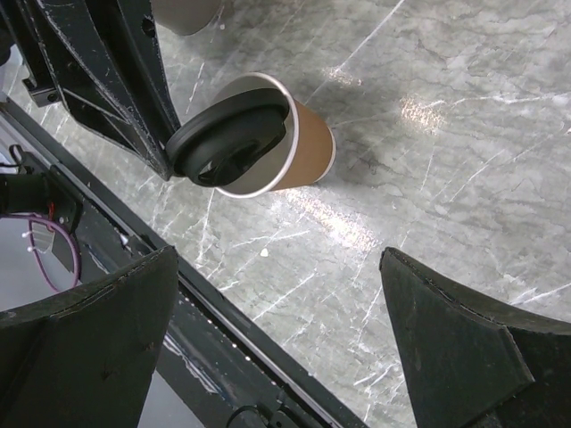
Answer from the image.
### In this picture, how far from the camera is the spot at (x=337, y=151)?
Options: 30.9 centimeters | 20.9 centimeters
30.9 centimeters

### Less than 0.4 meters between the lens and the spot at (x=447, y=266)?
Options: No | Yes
Yes

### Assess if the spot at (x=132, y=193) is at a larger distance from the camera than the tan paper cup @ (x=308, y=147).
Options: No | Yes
Yes

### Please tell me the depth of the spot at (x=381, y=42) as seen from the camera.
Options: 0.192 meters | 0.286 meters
0.286 meters

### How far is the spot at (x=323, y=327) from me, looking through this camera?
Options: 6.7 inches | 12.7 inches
12.7 inches

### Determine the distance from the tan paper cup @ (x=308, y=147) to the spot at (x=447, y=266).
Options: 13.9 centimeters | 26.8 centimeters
13.9 centimeters

